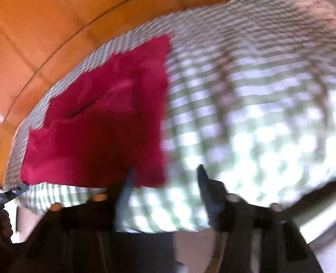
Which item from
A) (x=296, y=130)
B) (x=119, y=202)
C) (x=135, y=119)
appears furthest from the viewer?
(x=135, y=119)

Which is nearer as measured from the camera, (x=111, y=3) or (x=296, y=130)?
(x=296, y=130)

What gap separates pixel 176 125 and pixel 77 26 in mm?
636

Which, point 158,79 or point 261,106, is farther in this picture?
point 158,79

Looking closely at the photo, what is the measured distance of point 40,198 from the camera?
0.27 metres

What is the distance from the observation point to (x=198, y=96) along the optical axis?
202 millimetres

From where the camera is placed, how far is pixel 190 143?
6.96 inches

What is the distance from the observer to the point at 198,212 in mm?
158

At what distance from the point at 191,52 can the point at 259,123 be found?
0.20 metres

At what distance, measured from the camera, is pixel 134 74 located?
277 millimetres

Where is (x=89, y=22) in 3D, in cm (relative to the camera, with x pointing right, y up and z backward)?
(-32.2, 46.3, -43.9)

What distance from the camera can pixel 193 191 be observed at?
0.524 ft

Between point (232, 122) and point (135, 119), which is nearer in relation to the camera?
point (232, 122)

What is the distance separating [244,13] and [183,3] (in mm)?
260

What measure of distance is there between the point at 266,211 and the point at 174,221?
0.422 feet

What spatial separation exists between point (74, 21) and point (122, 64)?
432 mm

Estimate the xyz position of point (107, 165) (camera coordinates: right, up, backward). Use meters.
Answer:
(-0.087, -0.042, -0.209)

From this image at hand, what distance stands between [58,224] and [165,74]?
0.834 feet

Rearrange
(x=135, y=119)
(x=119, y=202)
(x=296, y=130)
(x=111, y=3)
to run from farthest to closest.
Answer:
(x=111, y=3) > (x=135, y=119) > (x=296, y=130) > (x=119, y=202)

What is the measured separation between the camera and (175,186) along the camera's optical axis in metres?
0.17

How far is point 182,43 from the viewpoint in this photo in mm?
294

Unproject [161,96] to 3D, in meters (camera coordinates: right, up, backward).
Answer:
(-0.010, 0.060, -0.227)

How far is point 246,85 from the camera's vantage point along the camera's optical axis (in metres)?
0.17
